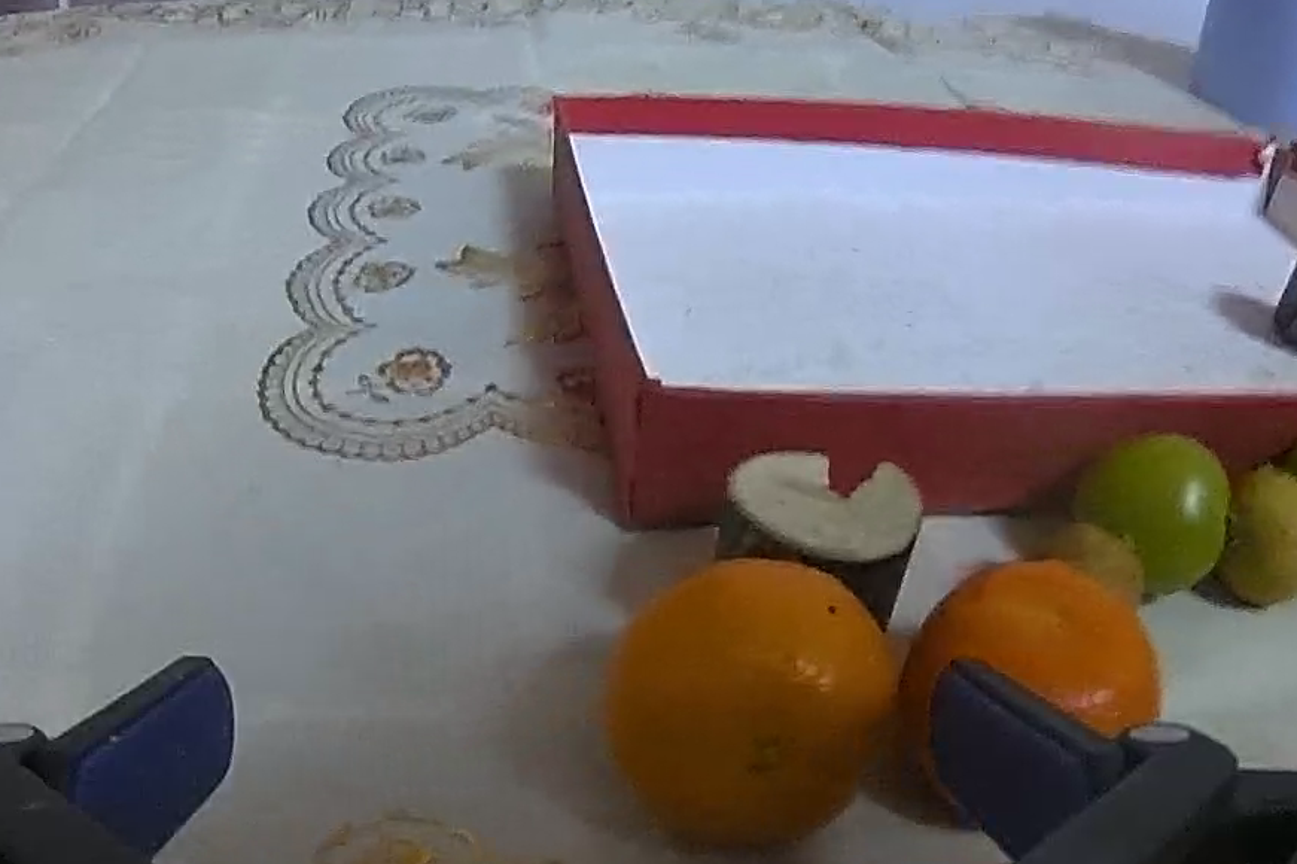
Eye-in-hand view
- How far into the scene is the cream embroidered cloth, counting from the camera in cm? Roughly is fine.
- From the lens, the cream embroidered cloth is about 27 cm away.
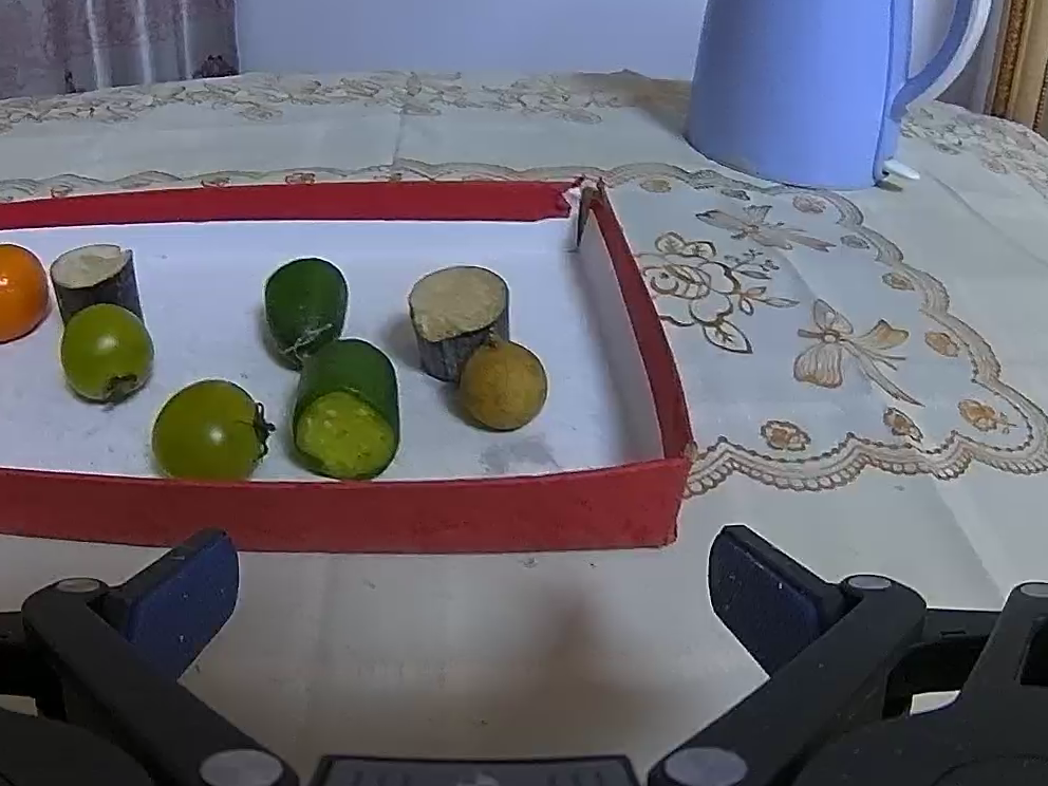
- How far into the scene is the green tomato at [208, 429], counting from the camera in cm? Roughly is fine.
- From the lens, the green tomato at [208, 429] is about 22 cm away.
